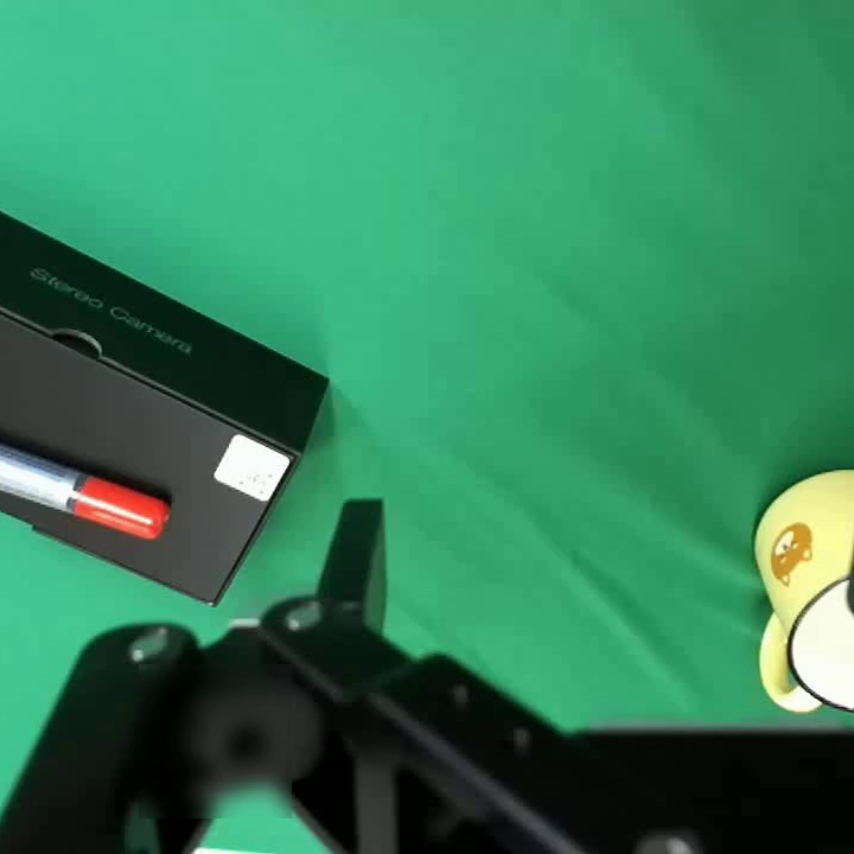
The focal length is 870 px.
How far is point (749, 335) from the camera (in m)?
0.42
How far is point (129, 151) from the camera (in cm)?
38.5
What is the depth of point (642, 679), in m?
0.54
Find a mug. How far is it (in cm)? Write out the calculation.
Position in the image: (836, 517)
Edge pixels: (846, 470), (846, 708)
Size in the image = 708 - 470 = 238 px
True size ~ 11.7 cm
Depth = focal length * true size / size in the image = 870 * 11.7 / 238 = 42.8 cm
